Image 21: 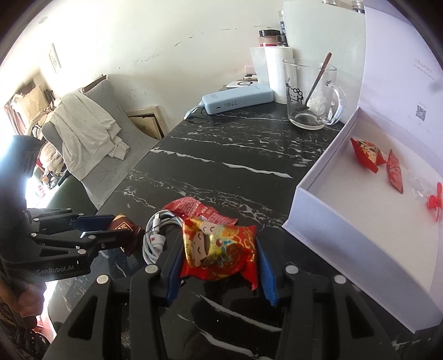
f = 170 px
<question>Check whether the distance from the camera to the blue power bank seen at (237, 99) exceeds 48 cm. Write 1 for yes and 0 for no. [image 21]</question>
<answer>0</answer>
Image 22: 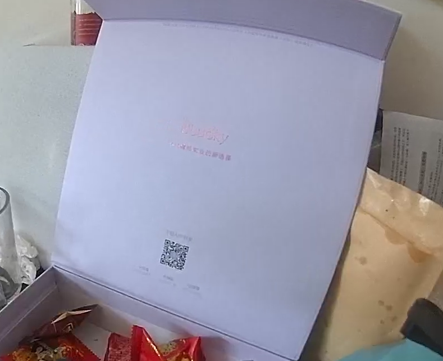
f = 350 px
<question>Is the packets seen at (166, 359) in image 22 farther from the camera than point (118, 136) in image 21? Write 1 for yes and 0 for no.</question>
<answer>0</answer>
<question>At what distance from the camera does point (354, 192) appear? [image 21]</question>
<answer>about 15.2 cm</answer>
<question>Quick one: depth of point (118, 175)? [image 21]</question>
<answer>about 69.1 cm</answer>
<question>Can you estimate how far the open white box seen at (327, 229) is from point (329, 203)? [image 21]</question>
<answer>about 6.4 cm</answer>
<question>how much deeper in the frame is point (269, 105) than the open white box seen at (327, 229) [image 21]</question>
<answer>about 21.6 cm</answer>
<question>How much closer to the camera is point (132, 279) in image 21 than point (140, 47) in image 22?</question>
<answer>19.6 cm</answer>
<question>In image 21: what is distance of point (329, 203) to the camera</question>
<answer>about 15.3 cm</answer>
